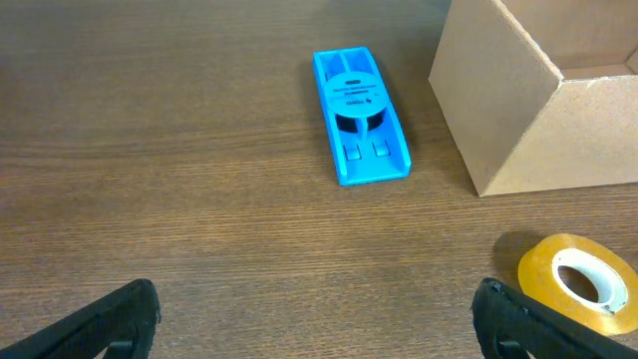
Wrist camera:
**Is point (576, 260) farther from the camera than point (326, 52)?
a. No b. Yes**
a

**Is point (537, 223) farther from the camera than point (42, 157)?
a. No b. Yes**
a

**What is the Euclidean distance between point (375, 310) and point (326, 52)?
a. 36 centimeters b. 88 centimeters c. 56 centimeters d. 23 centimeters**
d

